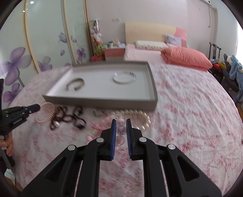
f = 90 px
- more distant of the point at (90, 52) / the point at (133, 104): the point at (90, 52)
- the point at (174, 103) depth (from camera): 0.205 meters
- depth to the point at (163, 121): 0.172 meters
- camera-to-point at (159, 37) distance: 1.642 meters
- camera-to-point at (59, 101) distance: 0.215 meters
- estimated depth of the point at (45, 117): 0.193 meters
